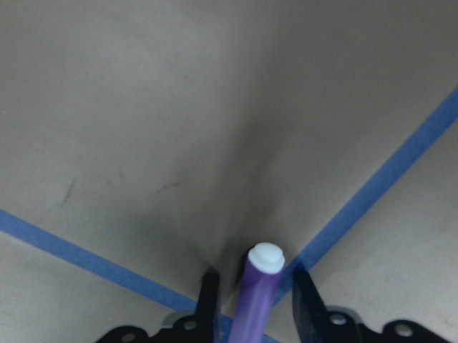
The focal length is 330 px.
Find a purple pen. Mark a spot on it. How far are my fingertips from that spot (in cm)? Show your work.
Where the fingertips would meet: at (256, 291), depth ≈ 16.0 cm
Purple pen: at (265, 264), depth ≈ 13.5 cm
Forward = object depth - fingertip depth = 13.5 - 16.0 = -2.5 cm
Right of the fingertips ≈ 0.1 cm
Down from the fingertips ≈ -2.0 cm
Distance = √(forward² + right² + down²) = √((-2.5)² + 0.1² + (-2.0)²) = 3.2 cm
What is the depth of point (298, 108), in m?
0.122
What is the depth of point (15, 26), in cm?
10.7
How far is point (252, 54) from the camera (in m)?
0.114
